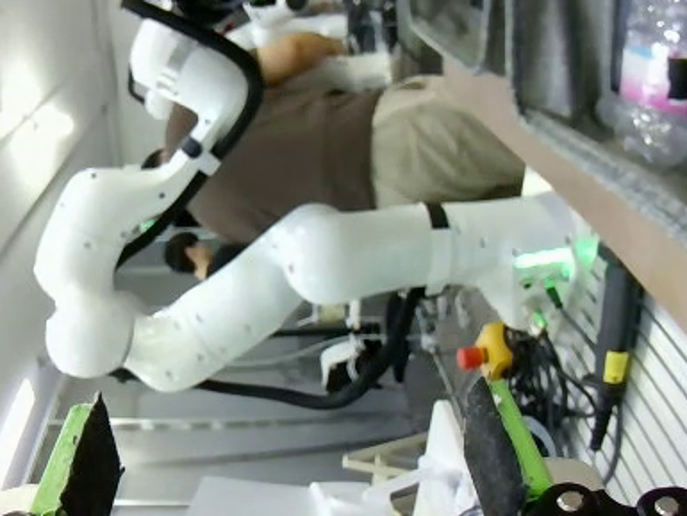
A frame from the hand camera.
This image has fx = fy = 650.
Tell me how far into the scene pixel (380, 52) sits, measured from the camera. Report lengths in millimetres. Around 1912mm
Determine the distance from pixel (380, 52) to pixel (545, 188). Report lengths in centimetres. Around 113.4cm
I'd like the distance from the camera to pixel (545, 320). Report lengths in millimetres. Around 850mm
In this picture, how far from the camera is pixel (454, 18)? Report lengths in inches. Around 31.4in
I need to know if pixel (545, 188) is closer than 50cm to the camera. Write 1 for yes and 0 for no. 0
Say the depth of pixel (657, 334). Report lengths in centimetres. Around 67.2cm
